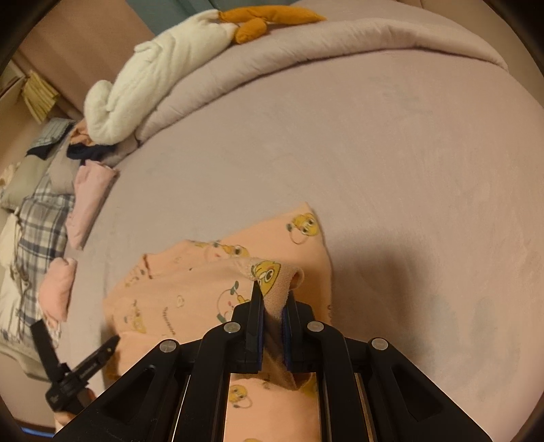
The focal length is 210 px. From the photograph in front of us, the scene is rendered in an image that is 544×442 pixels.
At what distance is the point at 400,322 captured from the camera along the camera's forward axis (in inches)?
4.44

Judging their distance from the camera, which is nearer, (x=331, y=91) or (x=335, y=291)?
(x=335, y=291)

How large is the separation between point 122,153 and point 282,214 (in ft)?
1.94

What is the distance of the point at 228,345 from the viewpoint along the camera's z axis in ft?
0.23

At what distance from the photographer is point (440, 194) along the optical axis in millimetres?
133

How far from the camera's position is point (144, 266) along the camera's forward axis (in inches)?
8.80

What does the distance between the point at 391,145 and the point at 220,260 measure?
19.2cm

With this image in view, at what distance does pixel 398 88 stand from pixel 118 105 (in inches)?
22.72

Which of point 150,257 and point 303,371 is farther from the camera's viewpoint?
point 150,257

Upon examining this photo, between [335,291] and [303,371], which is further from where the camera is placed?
[335,291]

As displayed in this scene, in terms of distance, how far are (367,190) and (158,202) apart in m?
0.29

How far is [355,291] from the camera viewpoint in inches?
5.31

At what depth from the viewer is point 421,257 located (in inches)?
4.86

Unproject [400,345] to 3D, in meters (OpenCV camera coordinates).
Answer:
(0.084, 0.075, 0.106)

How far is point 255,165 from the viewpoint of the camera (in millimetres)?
231

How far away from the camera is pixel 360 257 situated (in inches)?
5.66

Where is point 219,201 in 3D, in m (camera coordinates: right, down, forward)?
(-0.060, -0.035, 0.230)

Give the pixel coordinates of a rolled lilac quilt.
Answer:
(305, 51)
